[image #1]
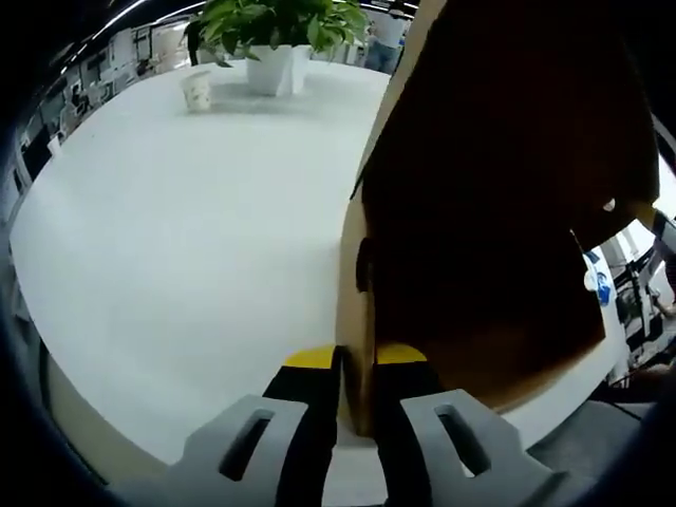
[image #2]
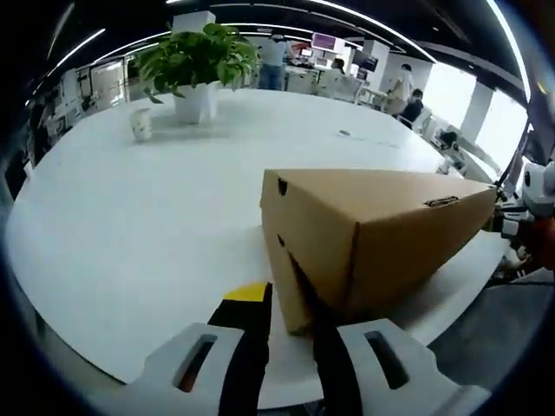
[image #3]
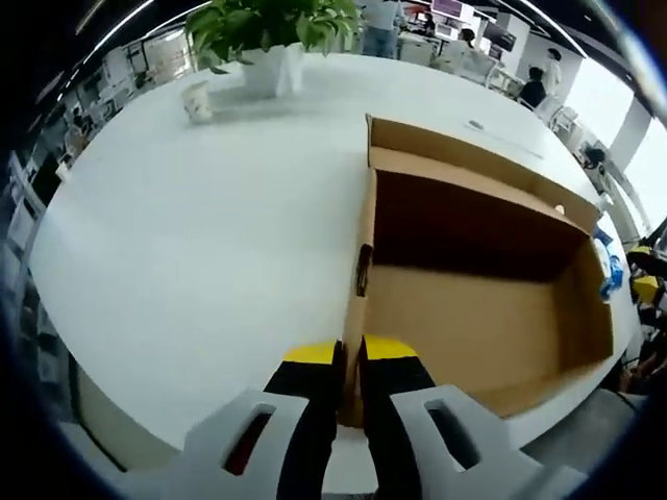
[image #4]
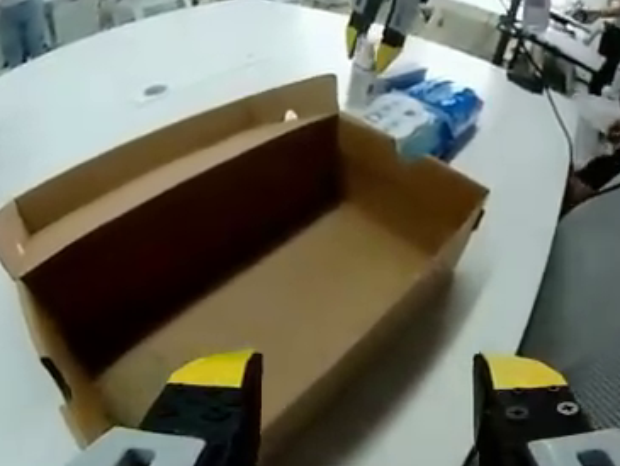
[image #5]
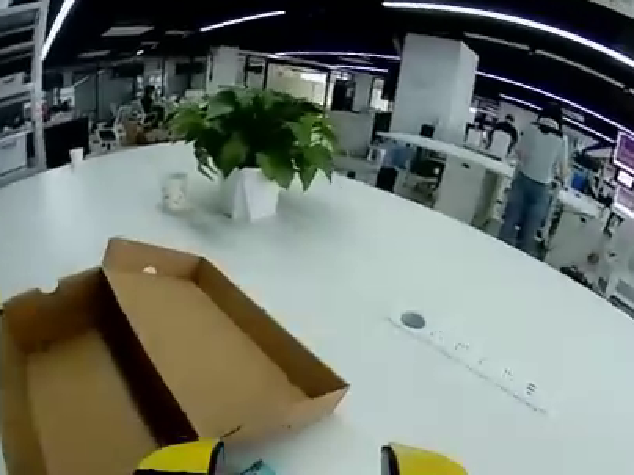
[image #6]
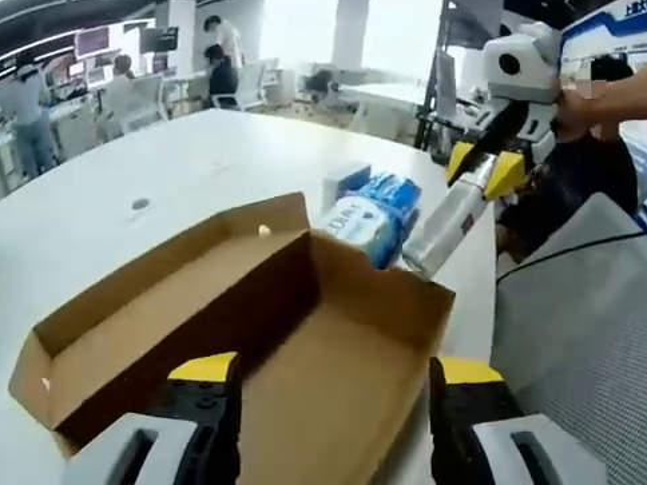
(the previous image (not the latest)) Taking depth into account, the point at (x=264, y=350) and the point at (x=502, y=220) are 280 cm apart.
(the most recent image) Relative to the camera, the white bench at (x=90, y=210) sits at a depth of 42 cm.
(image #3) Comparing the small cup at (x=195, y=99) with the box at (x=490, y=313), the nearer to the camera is the box.
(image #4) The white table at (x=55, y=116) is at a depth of 46 cm.
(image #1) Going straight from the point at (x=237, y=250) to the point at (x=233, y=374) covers 11 cm.
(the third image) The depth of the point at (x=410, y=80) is 53 cm.
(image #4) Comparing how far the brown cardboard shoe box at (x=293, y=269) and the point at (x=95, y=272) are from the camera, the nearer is the point at (x=95, y=272).
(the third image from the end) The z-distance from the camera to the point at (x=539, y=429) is 6 cm.
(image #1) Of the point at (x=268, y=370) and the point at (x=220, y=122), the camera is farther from the point at (x=220, y=122).
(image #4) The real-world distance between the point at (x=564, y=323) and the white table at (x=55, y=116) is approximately 72 cm.
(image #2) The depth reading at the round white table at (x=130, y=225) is 21 cm.
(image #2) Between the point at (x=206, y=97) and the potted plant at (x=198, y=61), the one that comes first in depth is the potted plant at (x=198, y=61).
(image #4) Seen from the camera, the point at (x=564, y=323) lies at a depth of 23 cm.
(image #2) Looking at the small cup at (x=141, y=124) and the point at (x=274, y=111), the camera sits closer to the small cup at (x=141, y=124).
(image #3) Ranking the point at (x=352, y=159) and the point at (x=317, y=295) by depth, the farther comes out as the point at (x=352, y=159).
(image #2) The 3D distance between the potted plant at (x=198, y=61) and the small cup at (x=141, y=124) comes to 22 cm.
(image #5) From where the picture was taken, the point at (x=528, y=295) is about 61 cm away.
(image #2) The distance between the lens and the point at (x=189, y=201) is 26 cm.
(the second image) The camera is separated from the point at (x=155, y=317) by 13 cm.
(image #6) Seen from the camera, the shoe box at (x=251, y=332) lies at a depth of 25 cm.
